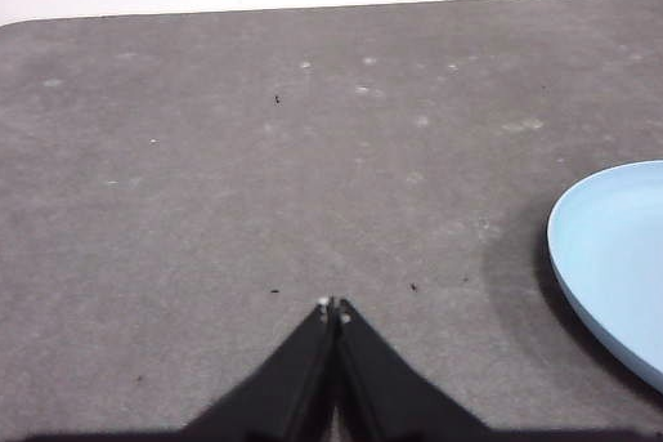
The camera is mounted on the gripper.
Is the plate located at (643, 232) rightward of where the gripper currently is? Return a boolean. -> True
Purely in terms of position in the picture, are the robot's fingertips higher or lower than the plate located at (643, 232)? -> The robot's fingertips are lower in the picture.
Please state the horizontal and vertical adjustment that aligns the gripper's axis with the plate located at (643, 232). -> Shift 0.172m right and 0.059m down.
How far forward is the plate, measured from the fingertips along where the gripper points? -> Roughly 0.185m ahead of the tips.
